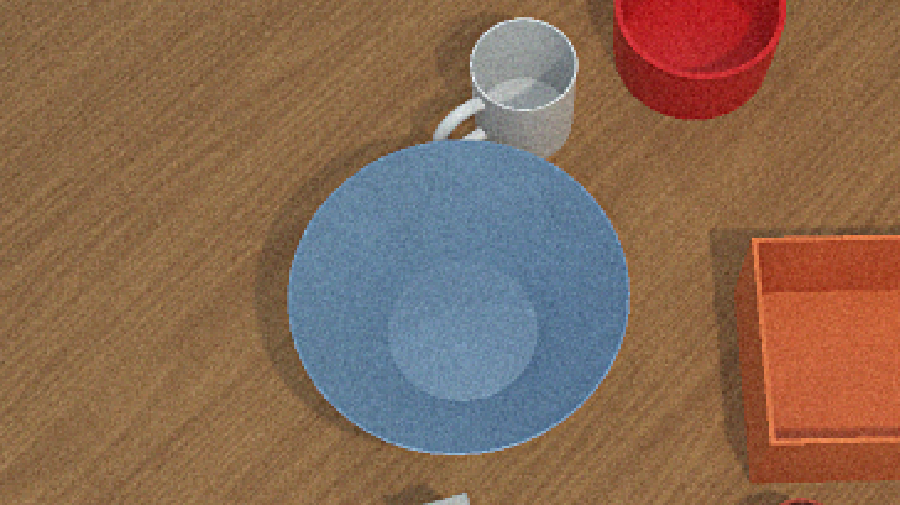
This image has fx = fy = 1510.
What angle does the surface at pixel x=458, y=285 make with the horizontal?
0°
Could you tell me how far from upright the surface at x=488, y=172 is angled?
38°
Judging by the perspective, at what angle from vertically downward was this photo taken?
24°
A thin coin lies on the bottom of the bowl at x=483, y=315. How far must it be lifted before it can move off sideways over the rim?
70 mm
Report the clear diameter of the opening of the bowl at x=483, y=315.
219 mm
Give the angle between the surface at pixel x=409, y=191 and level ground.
51°
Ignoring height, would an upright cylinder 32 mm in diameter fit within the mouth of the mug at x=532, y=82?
yep
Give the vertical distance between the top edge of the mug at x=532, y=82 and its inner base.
76 mm
